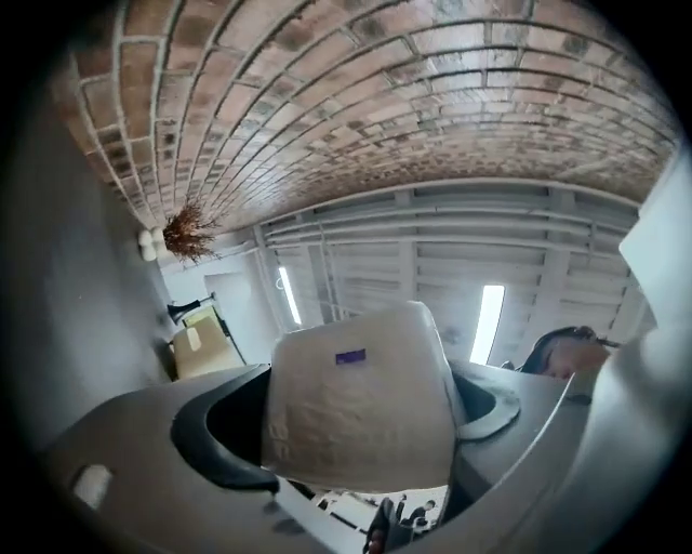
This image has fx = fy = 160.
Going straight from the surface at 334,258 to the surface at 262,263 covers 5.5 ft.
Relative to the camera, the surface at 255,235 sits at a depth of 9.7 ft.
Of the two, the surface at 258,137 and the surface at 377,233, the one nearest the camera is the surface at 258,137.
